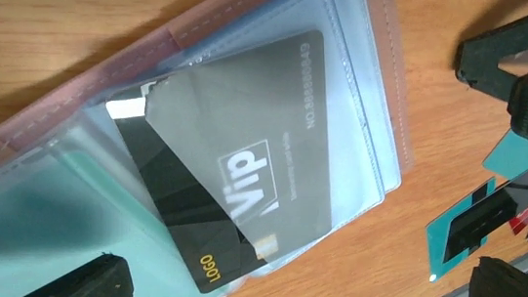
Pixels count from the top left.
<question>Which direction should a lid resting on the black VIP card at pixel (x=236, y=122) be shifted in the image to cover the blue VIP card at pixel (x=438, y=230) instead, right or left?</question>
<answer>right</answer>
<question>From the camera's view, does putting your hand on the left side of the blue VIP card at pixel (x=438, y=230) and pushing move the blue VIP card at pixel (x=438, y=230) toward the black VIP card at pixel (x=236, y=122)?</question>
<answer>no</answer>
